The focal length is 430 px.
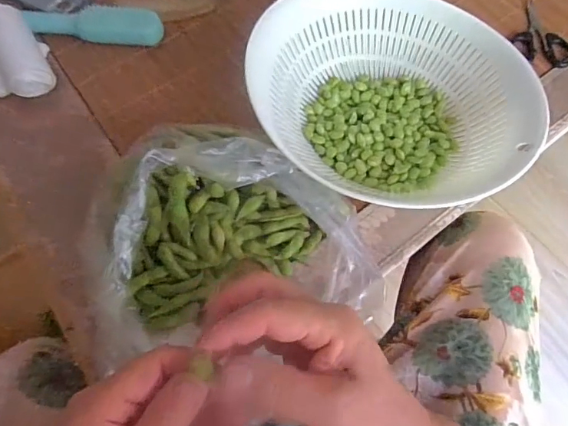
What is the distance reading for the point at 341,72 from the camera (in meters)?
0.49

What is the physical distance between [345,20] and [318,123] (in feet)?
0.40

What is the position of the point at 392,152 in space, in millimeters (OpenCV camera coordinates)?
(114, -63, 435)

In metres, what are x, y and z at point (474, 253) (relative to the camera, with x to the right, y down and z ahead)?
(0.202, 0.042, 0.436)

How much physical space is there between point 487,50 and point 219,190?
0.31 meters

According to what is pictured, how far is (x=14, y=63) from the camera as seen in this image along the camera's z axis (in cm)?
50.5

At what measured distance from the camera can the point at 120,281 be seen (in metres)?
0.38

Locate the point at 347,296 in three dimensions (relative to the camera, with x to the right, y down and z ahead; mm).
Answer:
(61, 78, 398)

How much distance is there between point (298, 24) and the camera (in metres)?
0.45

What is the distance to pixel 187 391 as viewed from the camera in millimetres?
215

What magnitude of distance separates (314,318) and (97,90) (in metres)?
0.44

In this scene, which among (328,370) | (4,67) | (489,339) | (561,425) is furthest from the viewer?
(561,425)

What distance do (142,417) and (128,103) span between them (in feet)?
1.33

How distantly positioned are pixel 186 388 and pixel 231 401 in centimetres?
2.3

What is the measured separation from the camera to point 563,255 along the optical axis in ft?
3.05

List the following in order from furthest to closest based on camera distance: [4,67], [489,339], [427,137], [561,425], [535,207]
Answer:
1. [535,207]
2. [561,425]
3. [4,67]
4. [427,137]
5. [489,339]

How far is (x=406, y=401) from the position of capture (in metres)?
0.23

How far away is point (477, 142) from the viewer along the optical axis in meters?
0.43

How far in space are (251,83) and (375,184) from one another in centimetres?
15.7

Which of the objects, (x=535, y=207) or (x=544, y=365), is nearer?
(x=544, y=365)

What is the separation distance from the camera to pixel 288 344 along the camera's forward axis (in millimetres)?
220

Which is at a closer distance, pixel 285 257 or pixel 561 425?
pixel 285 257

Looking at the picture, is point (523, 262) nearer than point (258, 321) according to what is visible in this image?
No
